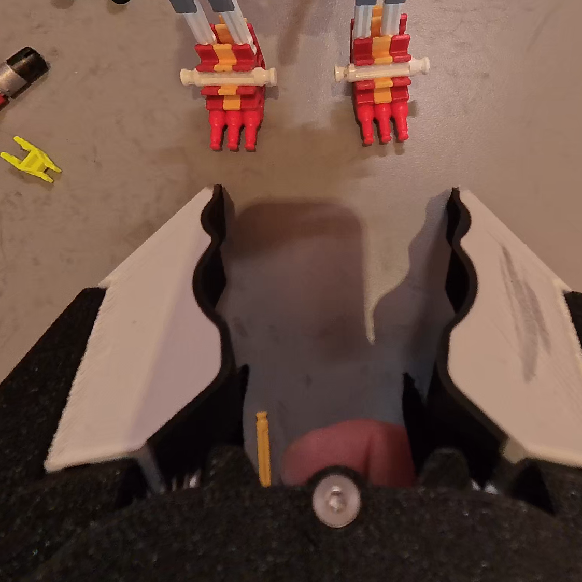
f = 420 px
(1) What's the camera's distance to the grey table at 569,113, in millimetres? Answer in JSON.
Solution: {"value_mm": 138}
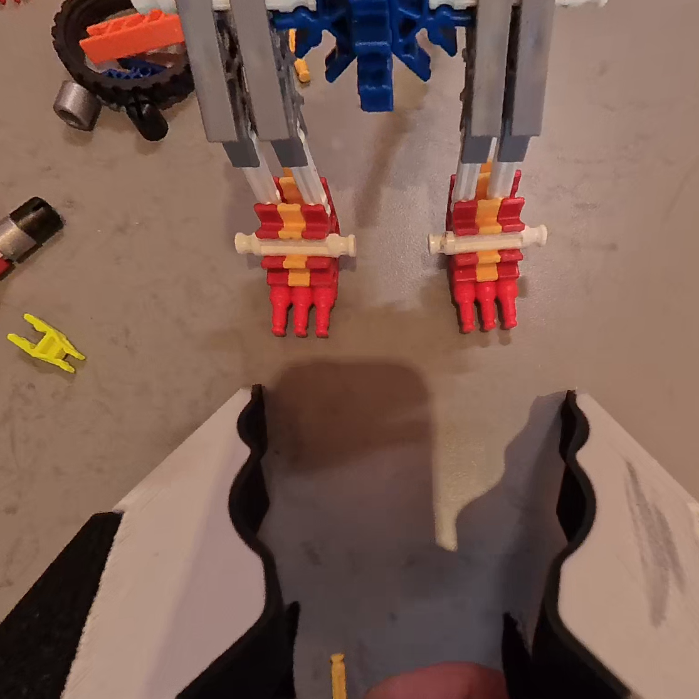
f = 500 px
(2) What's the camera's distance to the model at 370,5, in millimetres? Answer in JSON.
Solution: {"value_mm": 94}
